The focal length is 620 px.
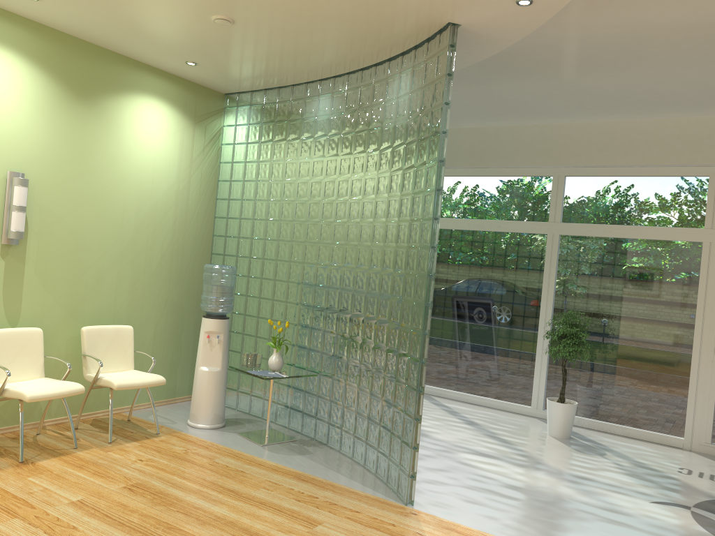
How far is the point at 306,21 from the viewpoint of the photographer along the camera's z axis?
448 centimetres

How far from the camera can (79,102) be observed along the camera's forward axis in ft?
17.6

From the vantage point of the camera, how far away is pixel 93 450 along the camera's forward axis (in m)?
4.84

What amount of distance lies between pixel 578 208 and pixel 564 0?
3.86 m

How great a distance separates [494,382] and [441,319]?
3.43ft

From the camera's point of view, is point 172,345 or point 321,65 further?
point 172,345

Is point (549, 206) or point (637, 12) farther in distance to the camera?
point (549, 206)

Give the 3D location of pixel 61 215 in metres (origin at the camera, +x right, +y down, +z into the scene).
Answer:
(-2.54, -0.45, 5.31)

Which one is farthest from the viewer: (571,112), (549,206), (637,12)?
(549,206)

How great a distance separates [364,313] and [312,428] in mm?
1295

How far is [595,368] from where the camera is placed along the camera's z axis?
709cm

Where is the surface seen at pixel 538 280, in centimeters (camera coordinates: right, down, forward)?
(219, 16, 749)

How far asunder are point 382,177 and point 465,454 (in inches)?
103

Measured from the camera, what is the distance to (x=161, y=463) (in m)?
4.69

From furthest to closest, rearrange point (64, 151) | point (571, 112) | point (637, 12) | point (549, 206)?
point (549, 206), point (571, 112), point (64, 151), point (637, 12)

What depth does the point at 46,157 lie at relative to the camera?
5.16 metres

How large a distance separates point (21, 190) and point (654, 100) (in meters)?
5.78

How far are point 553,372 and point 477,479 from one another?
9.04ft

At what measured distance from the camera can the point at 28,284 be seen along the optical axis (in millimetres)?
5117

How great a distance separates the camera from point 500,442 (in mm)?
6132

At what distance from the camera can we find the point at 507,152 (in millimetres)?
7632

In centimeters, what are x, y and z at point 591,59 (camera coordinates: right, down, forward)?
(194, -173, 513)
